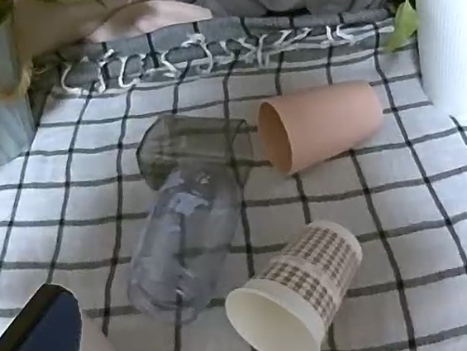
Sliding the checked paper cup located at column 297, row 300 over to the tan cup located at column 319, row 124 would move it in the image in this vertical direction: up.
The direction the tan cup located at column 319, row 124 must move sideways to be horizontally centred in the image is left.
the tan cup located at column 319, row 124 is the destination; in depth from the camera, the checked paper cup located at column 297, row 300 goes farther
